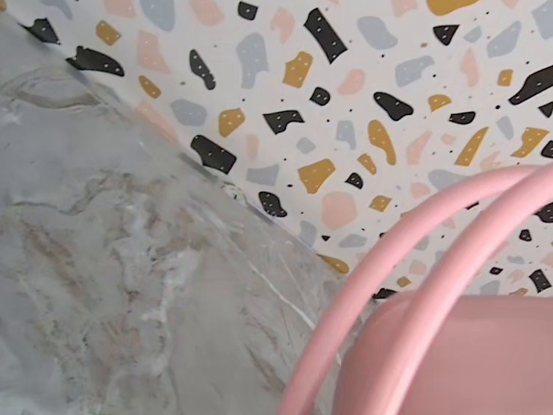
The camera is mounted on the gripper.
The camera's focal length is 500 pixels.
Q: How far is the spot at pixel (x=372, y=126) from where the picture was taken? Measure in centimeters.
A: 60.0
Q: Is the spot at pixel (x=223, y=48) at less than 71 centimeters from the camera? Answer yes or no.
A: yes
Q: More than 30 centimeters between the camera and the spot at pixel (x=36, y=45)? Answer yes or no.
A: yes
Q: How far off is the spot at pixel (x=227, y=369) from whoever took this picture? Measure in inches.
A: 18.8
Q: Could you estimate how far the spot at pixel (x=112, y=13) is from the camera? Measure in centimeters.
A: 54.5
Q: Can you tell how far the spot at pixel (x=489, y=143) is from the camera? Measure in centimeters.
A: 60.3
